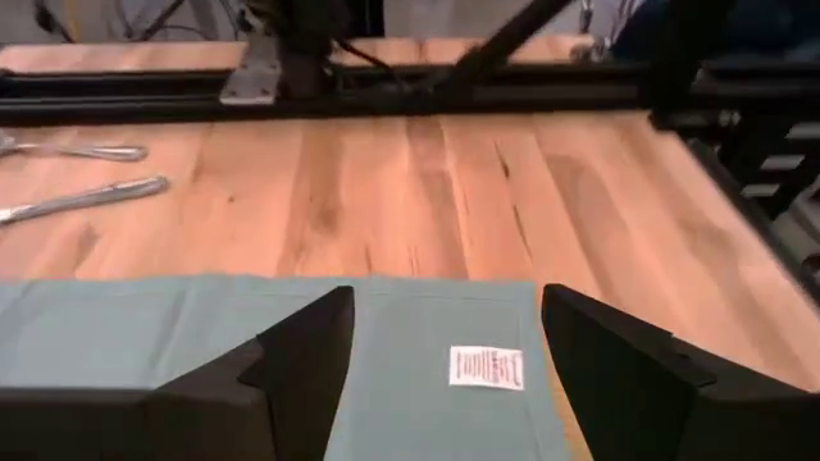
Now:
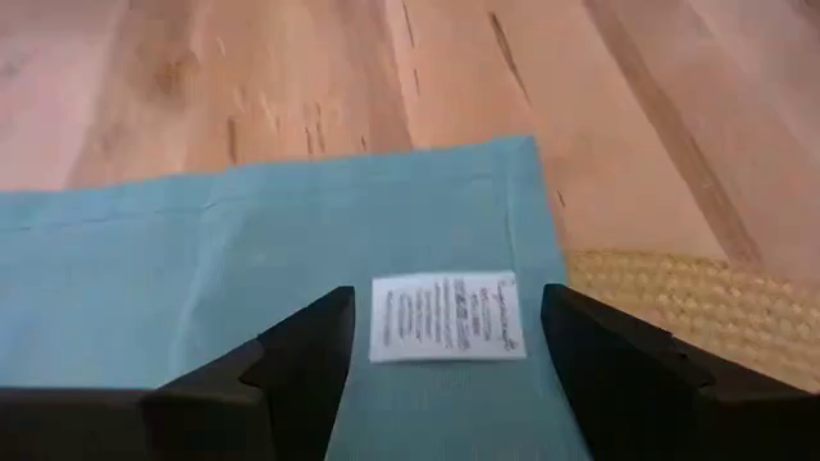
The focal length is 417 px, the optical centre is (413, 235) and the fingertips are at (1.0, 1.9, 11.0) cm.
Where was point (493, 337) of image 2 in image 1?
[510, 379]
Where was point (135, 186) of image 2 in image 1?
[313, 279]
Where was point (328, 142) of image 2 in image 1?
[422, 270]
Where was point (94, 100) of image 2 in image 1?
[284, 223]
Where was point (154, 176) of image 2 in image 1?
[323, 274]
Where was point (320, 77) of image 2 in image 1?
[416, 229]
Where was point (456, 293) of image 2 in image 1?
[492, 356]
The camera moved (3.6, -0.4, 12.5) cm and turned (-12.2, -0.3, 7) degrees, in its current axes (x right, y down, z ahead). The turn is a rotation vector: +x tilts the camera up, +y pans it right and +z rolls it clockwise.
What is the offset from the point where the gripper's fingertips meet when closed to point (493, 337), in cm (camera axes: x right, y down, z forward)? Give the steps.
Same point in image 1: (510, 379)
Lens distortion: small
Corrected for the turn = (510, 379) rotated by (12.2, 0.3, -7) degrees = (519, 273)
Parallax in y = 273 − 337 = -64 px
Pixels from centre = 273 − 235 = 38 px
Depth = (focal length × move down − pixels from centre × move ahead) ÷ parallax = (417 × (-0.4) − 38 × 12.5) ÷ (-64) = (-166.8 − 475) ÷ (-64) = -641.8 ÷ (-64) = 10.0 cm
Right of the camera = (x − centre x) × depth ÷ focal length = (493 − 413) × 10.0 ÷ 417 = 1.9 cm
Down from the camera = (y − centre y) × depth ÷ focal length = (337 − 235) × 10.0 ÷ 417 = 2.4 cm
From the fingertips = (right, down, depth) − fingertips = (1.9, 2.4, 10.0) − (1.0, 1.9, 11.0) = (0.9, 0.5, -1.0) cm
Between the fingers? yes
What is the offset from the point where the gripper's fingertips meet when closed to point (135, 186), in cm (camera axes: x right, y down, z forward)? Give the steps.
Same point in image 1: (313, 279)
Lens distortion: small
Corrected for the turn = (313, 279) rotated by (12.2, 0.3, -7) degrees = (316, 202)
Parallax in x = 316 − 135 = 181 px
Pixels from centre = 316 − 413 = -97 px
Depth = (focal length × move right − pixels from centre × move ahead) ÷ parallax = (417 × 3.6 − (-97) × 12.5) ÷ 181 = (1501.2 − (-1212.5)) ÷ 181 = 2713.7 ÷ 181 = 15.0 cm
Right of the camera ≈ -10.2 cm
Down from the camera ≈ -1.8 cm
From the fingertips = (right, down, depth) − fingertips = (-10.2, -1.8, 15.0) − (1.0, 1.9, 11.0) = (-11.2, -3.7, 4.0) cm
Between the fingers? no
